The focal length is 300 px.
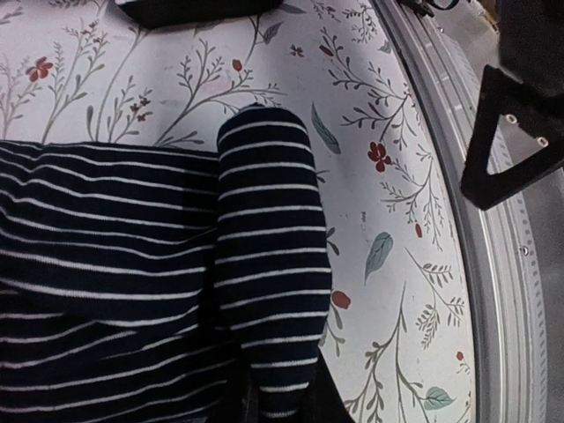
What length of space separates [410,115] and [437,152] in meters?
0.042

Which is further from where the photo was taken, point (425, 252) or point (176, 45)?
point (425, 252)

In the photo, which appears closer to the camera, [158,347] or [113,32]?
[158,347]

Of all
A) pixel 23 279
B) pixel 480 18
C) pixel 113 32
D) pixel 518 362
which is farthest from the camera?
pixel 480 18

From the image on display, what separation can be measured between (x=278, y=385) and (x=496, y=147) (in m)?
0.316

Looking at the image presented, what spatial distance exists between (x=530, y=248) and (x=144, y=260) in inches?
13.30

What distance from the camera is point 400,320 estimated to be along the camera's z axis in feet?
0.452

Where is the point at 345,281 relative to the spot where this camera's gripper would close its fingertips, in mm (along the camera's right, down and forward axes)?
(30, -18, 37)

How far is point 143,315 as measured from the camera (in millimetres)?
78

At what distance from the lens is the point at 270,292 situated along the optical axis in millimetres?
74

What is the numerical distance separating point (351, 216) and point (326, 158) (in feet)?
0.103

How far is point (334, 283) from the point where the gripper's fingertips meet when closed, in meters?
0.046

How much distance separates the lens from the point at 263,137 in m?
0.084

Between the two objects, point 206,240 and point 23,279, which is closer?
point 23,279

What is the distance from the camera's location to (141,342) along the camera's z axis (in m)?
0.082

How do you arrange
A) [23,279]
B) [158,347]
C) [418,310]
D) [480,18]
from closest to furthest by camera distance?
[23,279] → [158,347] → [418,310] → [480,18]

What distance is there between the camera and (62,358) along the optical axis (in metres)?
0.069

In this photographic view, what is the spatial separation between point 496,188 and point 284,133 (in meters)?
0.094

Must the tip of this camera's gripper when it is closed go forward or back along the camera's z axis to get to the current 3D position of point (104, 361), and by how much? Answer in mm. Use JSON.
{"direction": "back", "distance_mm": 18}

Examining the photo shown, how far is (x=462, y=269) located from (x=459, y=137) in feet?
0.382

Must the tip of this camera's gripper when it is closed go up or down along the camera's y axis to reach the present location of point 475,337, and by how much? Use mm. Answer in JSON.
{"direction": "down", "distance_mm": 46}

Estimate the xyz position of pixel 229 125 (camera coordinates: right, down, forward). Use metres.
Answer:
(-0.015, -0.024, 0.087)

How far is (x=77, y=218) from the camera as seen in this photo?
0.085 meters

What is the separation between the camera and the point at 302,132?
0.089m

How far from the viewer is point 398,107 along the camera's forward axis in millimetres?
193

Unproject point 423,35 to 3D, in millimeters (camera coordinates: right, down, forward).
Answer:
(159, -189, 268)

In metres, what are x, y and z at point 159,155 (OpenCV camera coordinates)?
(-0.045, -0.019, 0.105)
